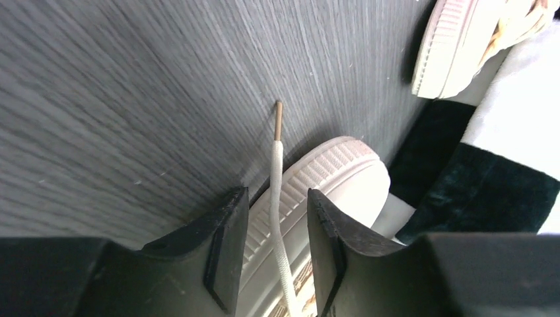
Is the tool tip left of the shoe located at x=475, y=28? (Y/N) Y
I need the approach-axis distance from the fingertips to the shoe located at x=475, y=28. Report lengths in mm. 131
